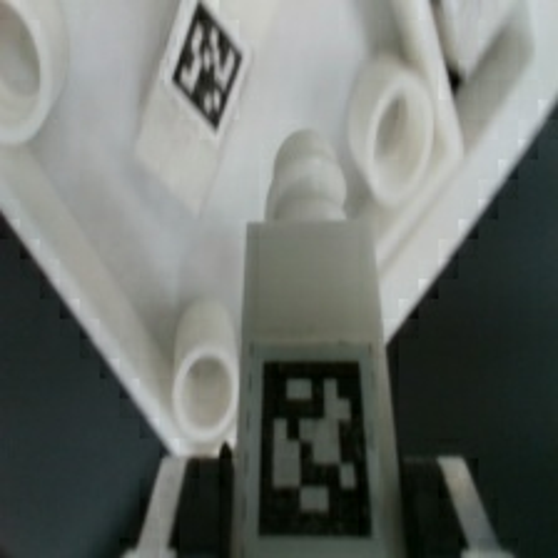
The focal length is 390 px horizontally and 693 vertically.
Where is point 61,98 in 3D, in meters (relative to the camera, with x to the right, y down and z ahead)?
(-0.098, -0.044, 0.174)

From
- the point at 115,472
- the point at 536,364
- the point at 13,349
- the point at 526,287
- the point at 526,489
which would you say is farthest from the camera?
the point at 526,489

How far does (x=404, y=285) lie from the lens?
0.668ft

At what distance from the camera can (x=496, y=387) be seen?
0.932ft

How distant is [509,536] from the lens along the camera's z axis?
1.114 ft

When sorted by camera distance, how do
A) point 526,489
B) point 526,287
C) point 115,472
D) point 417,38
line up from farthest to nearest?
point 526,489 → point 526,287 → point 115,472 → point 417,38

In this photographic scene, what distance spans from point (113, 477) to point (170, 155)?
0.445 feet

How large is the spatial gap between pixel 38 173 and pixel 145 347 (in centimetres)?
6.7

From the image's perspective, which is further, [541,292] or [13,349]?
[541,292]

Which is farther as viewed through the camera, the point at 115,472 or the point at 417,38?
the point at 115,472

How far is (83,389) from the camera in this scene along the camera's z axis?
0.218m

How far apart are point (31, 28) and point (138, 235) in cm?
7.1

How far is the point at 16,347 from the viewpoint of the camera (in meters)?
0.203

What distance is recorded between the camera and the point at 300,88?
19.4 centimetres

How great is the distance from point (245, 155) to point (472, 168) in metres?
0.111

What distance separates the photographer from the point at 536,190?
0.243 m

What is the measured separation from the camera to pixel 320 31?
0.620ft

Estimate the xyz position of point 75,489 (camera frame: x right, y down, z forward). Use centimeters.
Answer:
(-12.3, 7.2, 23.5)

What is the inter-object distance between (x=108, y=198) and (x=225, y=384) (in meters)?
0.080

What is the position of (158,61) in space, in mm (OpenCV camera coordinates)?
(-54, -52, 171)

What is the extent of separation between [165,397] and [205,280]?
0.131ft

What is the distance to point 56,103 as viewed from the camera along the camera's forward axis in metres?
0.174

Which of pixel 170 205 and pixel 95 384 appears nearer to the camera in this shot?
pixel 170 205
